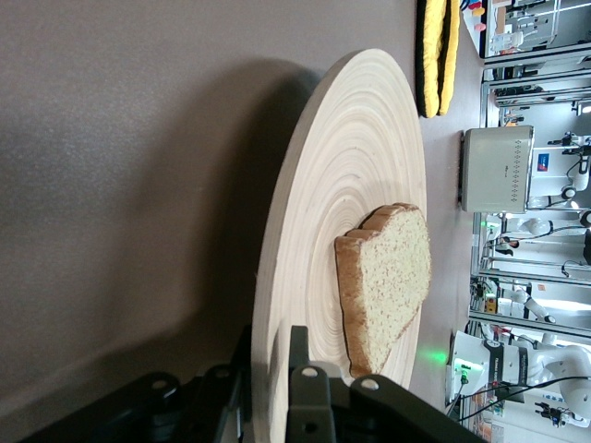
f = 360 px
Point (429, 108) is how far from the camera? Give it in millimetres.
528 millimetres
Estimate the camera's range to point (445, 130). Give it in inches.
30.2 inches
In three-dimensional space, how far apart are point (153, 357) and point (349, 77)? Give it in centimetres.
16.0 centimetres
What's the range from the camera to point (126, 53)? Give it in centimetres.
12.4 centimetres
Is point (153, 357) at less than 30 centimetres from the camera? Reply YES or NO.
YES
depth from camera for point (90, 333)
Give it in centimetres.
12.0 centimetres
